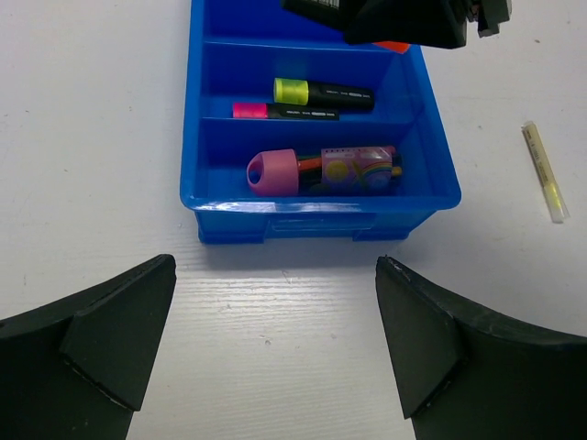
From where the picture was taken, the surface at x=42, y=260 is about 29.0 cm away.
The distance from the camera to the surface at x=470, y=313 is 8.4 cm.
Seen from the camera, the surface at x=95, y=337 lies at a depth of 9.0 cm.
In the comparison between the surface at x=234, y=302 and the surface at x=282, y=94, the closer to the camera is the surface at x=234, y=302.
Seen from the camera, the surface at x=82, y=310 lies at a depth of 8.7 cm.
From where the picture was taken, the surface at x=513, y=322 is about 8.0 cm away.
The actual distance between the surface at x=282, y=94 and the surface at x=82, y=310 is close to 30.8 cm.
